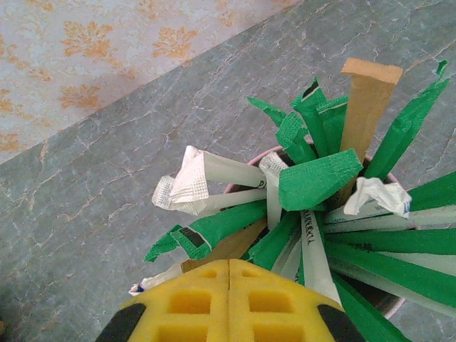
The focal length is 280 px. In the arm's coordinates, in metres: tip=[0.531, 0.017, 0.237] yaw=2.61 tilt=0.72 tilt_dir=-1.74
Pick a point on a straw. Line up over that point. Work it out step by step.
Straw: at (308, 183)
Spot straight below the gripper: (291, 242)
Offset right in the picture ≈ 0.026 m
Offset up in the picture ≈ 0.028 m
Picture right, in the arm's axes = (cos(yaw), sin(yaw)) = (cos(2.61), sin(2.61)) = (-0.862, 0.507)
Picture up, in the arm's axes = (-sin(yaw), cos(yaw)) = (-0.507, -0.862)
Move = offset right × picture right + offset up × picture up = 0.026 × (-0.862, 0.507) + 0.028 × (-0.507, -0.862) = (-0.037, -0.011) m
Goal = tip + move = (0.531, 0.017) + (-0.037, -0.011) = (0.494, 0.006) m
Distance to move = √((-0.037)² + (-0.011)²) = 0.039 m
Lined up already (within 0.02 m)? 0.039 ≥ 0.02, so no
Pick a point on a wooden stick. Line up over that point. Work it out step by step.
Wooden stick: at (374, 80)
Spot straight below the gripper: (291, 242)
Offset right in the picture ≈ 0.046 m
Offset up in the picture ≈ 0.054 m
Picture right, in the arm's axes = (cos(yaw), sin(yaw)) = (cos(2.61), sin(2.61)) = (-0.862, 0.507)
Picture up, in the arm's axes = (-sin(yaw), cos(yaw)) = (-0.507, -0.862)
Move = offset right × picture right + offset up × picture up = 0.046 × (-0.862, 0.507) + 0.054 × (-0.507, -0.862) = (-0.067, -0.023) m
Goal = tip + move = (0.531, 0.017) + (-0.067, -0.023) = (0.464, -0.006) m
Distance to move = √((-0.067)² + (-0.023)²) = 0.071 m
Lined up already (within 0.02 m)? 0.071 ≥ 0.02, so no
